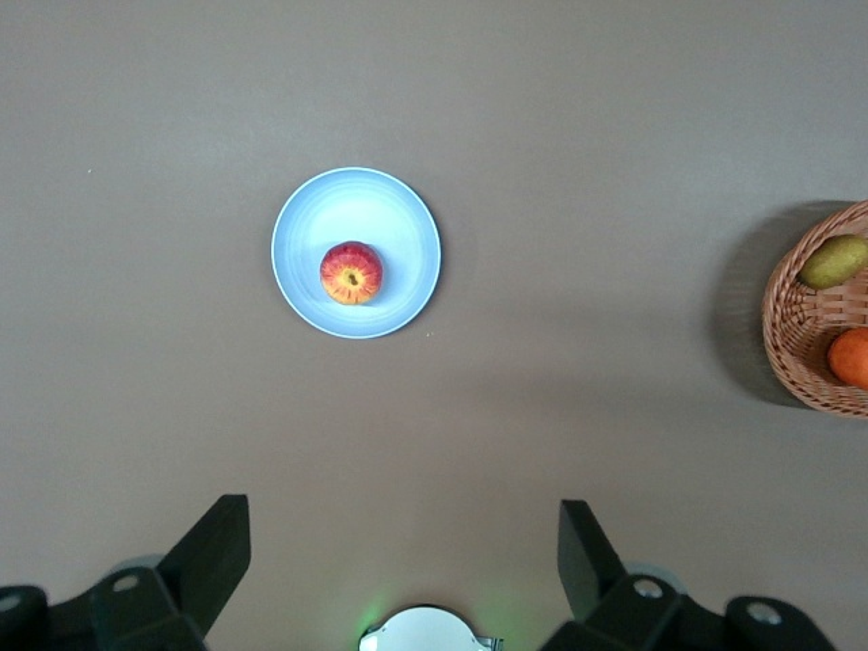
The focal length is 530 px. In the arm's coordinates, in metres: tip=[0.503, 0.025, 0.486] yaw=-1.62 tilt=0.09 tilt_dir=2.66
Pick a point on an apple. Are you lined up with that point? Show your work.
Apple: pixel (350, 271)
Spot straight below the gripper: (444, 315)
Gap right in the picture ~ -0.102 m
Gap up in the picture ~ 0.059 m
Picture right, in the arm's axes = (cos(yaw), sin(yaw)) = (cos(-1.62), sin(-1.62)) = (-0.049, -0.999)
Picture up, in the arm's axes = (-sin(yaw), cos(yaw)) = (0.999, -0.049)
Move = gap right * picture right + gap up * picture up = -0.102 * (-0.049, -0.999) + 0.059 * (0.999, -0.049) = (0.064, 0.099) m
Goal = tip + move = (0.503, 0.025) + (0.064, 0.099) = (0.567, 0.124) m
Distance to move = sqrt(0.064**2 + 0.099**2) = 0.118 m
Lined up (within 0.02 m)? 0.118 >= 0.02, so no
